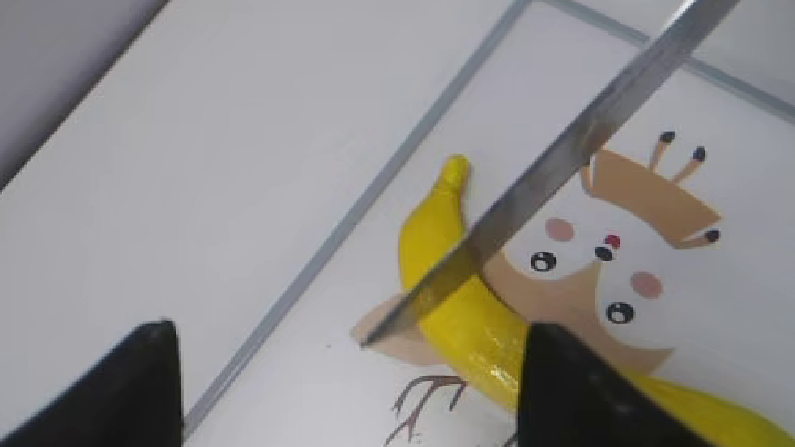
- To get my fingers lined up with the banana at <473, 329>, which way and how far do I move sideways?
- 2.1in right.
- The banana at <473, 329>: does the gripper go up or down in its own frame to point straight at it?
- Down.
